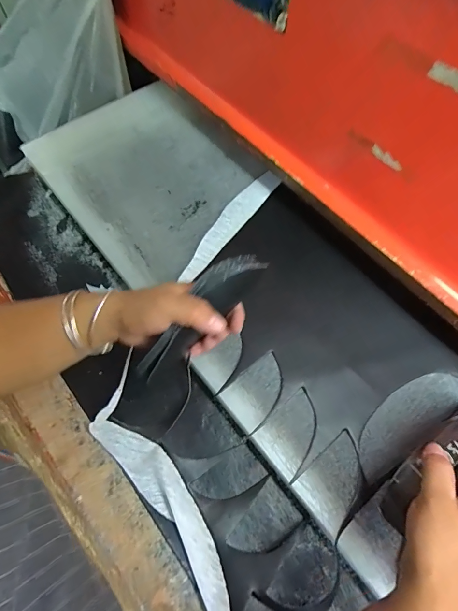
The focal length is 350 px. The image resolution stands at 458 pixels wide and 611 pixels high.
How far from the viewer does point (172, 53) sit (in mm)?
562

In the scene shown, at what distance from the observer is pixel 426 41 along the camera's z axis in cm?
29.1

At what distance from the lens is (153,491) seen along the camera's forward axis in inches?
15.65

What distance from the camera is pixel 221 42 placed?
483 millimetres

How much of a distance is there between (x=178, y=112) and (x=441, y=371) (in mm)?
582

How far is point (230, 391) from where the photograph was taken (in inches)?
16.82

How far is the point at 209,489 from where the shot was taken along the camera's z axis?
41.2cm

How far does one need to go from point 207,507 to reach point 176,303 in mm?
260

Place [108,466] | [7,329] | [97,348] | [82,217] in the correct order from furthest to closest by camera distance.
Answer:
[82,217], [108,466], [97,348], [7,329]

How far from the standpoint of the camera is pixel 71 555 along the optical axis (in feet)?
0.797

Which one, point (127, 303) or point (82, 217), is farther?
point (82, 217)

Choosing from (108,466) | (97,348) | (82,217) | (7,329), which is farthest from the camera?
(82,217)

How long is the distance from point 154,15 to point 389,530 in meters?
0.762

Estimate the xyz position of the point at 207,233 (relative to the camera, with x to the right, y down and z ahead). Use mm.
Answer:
(-31, -105, 505)

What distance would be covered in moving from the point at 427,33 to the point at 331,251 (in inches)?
12.10

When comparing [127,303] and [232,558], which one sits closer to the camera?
[127,303]

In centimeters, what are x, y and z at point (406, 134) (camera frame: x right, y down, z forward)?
(18.1, -17.5, 35.4)

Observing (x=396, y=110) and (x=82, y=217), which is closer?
(x=396, y=110)

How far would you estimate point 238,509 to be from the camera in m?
0.403

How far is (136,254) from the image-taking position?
0.501 m

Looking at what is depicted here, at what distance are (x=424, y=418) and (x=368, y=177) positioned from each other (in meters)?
0.302

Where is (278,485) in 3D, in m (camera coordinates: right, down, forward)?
(0.060, 0.218, 0.420)

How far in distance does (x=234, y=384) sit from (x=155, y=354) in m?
0.140
